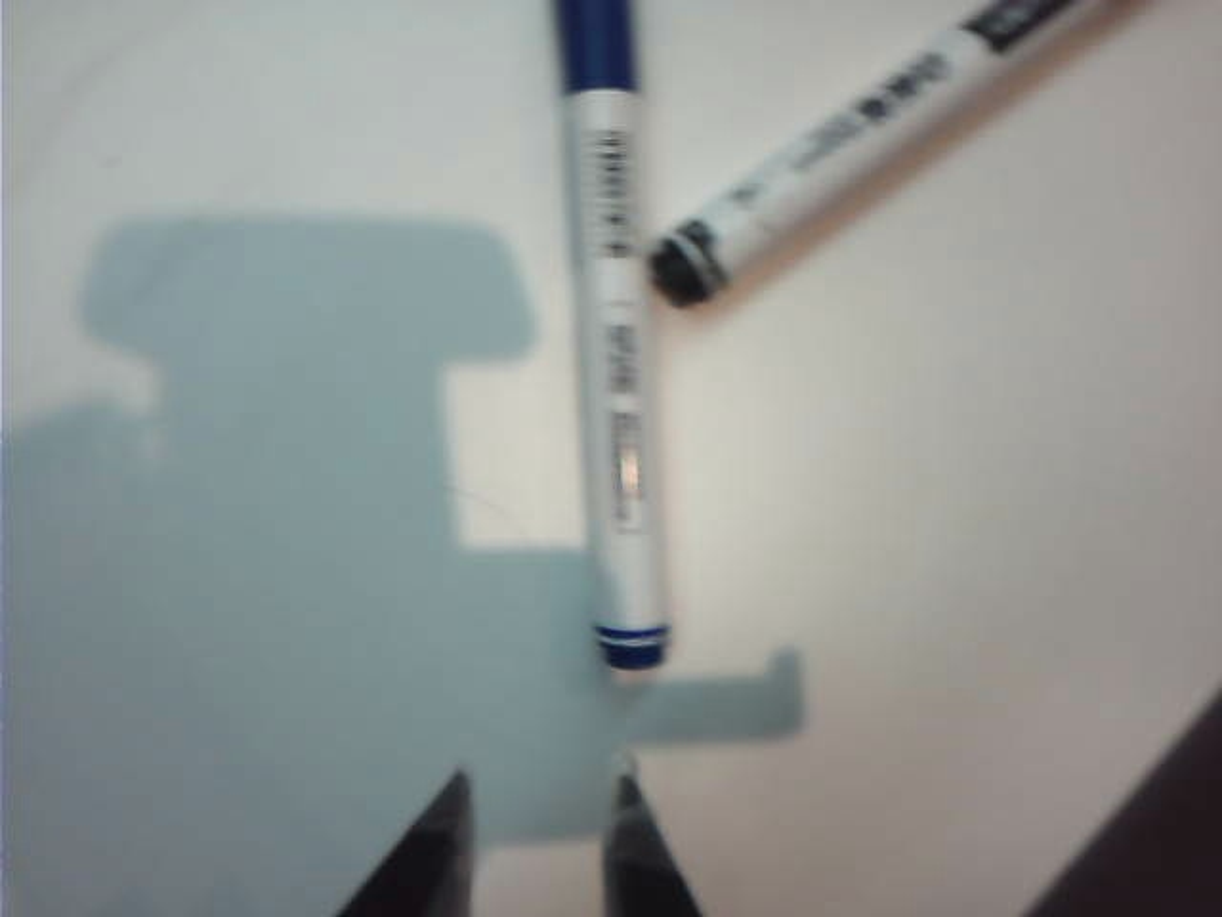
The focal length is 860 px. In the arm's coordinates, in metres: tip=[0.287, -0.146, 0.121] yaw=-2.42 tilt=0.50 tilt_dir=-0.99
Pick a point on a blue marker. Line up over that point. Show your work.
Blue marker: at (615, 365)
Spot straight below the gripper: (552, 630)
Gap right in the picture ≈ 0.012 m
Gap up in the picture ≈ 0.056 m
Picture right, in the arm's axes = (cos(yaw), sin(yaw)) = (cos(-2.42), sin(-2.42)) = (-0.751, -0.661)
Picture up, in the arm's axes = (-sin(yaw), cos(yaw)) = (0.661, -0.751)
Move = gap right * picture right + gap up * picture up = 0.012 * (-0.751, -0.661) + 0.056 * (0.661, -0.751) = (0.028, -0.050) m
Target = tip + move = (0.287, -0.146) + (0.028, -0.050) = (0.315, -0.196) m
Distance to move = sqrt(0.028^2 + (-0.050)^2) = 0.057 m
Lined up to begin with (within 0.02 m)? 0.057 >= 0.02, so no
